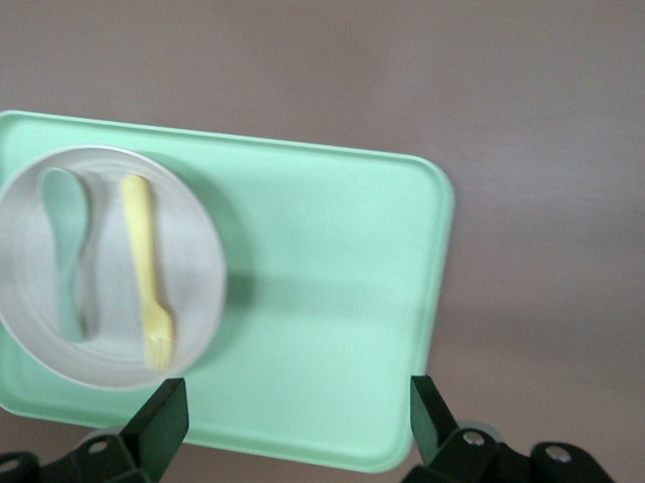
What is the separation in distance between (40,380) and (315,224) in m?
0.289

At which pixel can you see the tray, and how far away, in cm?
(324,303), 31.7 cm

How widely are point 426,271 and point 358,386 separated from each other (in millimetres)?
113

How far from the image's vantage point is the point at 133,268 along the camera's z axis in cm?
32.2

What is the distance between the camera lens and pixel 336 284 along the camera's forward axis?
314mm

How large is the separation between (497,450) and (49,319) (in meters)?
0.360

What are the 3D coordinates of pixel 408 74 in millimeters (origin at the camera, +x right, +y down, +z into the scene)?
(62, -125, 287)

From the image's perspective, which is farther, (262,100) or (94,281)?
(94,281)

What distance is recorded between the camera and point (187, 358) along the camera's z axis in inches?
12.57

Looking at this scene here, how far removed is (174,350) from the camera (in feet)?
1.071

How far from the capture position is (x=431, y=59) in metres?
0.284

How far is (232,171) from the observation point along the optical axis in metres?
0.306

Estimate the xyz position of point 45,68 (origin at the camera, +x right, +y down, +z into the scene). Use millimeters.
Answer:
(-222, -139, 307)

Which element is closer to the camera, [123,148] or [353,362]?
[123,148]

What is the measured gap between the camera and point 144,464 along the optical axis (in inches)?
4.49

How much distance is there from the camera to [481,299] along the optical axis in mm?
309

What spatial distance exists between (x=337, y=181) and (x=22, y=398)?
0.346 metres
